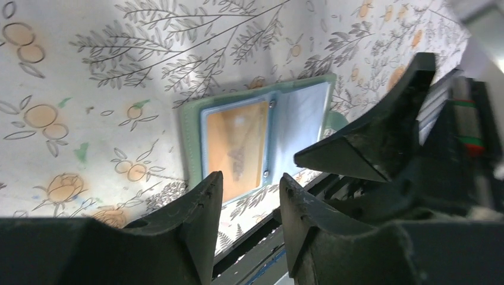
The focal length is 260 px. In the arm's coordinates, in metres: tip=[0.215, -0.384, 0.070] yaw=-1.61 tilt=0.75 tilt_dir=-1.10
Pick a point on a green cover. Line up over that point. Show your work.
Green cover: at (191, 109)
Going straight down, the gripper lands at: (203, 141)
Gap right in the image ~ -0.004 m
Gap up in the image ~ 0.025 m
Image right, in the arm's axes = (cos(yaw), sin(yaw)) = (cos(-1.61), sin(-1.61)) = (-0.039, -0.999)
Image up, in the arm's axes = (-sin(yaw), cos(yaw)) = (0.999, -0.039)
Move = gap right * image right + gap up * image up = -0.004 * (-0.039, -0.999) + 0.025 * (0.999, -0.039) = (0.025, 0.003) m
Goal = tip + move = (0.215, -0.384) + (0.025, 0.003) = (0.240, -0.381) m
Distance to move = sqrt(0.025**2 + 0.003**2) = 0.025 m
Lined up to begin with (within 0.02 m)? 0.025 >= 0.02, so no
